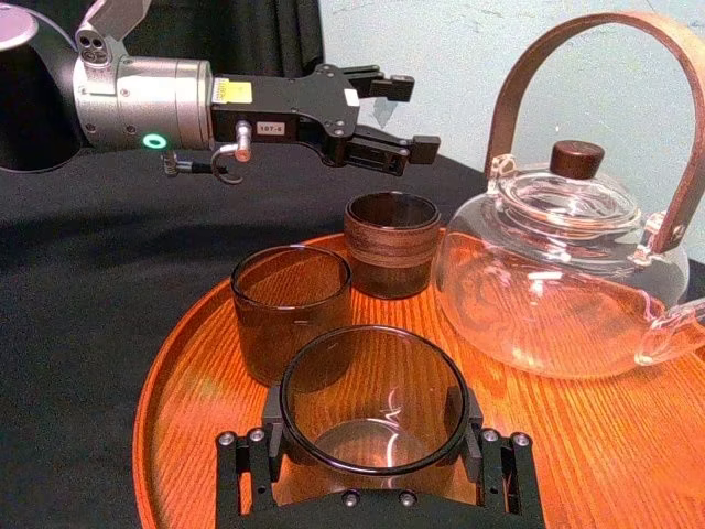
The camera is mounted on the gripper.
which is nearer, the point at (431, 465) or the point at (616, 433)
the point at (431, 465)
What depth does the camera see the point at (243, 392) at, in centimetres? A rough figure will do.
approximately 24cm
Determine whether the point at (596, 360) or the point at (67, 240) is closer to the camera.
the point at (596, 360)
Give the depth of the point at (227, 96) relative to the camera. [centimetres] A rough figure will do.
approximately 28cm
